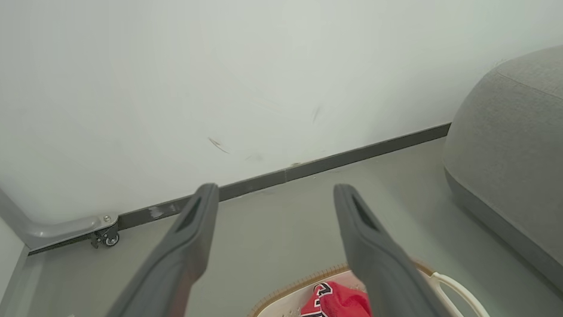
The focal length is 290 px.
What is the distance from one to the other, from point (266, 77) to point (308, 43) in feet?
0.391

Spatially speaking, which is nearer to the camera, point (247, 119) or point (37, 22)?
point (37, 22)

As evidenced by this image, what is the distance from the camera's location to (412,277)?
6.7 centimetres

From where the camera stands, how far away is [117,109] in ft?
2.023

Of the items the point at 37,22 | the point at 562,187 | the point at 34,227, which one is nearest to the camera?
the point at 562,187

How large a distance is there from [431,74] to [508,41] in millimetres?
249

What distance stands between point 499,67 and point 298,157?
489mm

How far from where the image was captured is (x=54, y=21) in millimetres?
511

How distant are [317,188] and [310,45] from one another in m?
0.374

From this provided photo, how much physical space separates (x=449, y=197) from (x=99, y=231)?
0.884 metres

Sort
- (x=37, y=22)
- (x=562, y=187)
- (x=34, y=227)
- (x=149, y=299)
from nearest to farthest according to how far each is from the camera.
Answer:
(x=149, y=299) → (x=562, y=187) → (x=37, y=22) → (x=34, y=227)

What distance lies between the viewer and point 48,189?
655 mm

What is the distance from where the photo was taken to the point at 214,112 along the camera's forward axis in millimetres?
682

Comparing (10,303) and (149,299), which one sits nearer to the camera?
(149,299)

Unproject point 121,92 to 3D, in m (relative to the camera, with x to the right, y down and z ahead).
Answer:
(-0.331, -0.137, 0.602)

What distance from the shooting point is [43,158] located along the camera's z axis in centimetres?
62.0

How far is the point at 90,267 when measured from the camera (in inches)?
26.19

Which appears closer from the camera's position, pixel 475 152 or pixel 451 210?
pixel 475 152

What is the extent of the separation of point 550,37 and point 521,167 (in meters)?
0.659

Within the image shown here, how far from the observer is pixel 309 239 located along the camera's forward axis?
678mm

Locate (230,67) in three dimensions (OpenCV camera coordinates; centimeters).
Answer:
(-11.0, -19.9, 63.9)

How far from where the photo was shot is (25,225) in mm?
635

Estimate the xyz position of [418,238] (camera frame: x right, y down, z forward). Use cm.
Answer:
(31.2, 18.3, 64.8)
